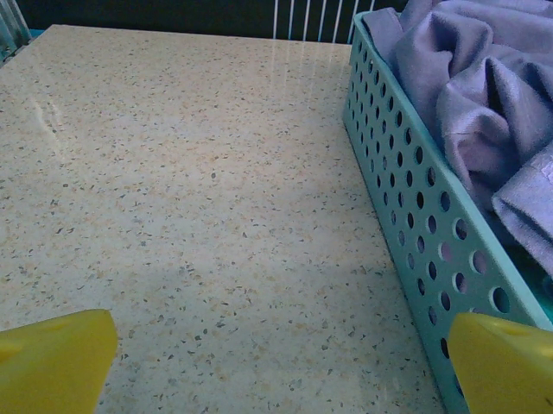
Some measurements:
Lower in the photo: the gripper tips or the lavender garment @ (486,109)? the gripper tips
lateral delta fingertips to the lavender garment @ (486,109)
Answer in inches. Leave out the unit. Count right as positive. 3.0
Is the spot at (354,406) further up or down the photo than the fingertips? down
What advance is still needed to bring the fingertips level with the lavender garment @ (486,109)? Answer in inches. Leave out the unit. 2.4
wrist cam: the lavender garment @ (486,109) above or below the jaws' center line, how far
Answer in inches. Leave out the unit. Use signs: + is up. 1.9
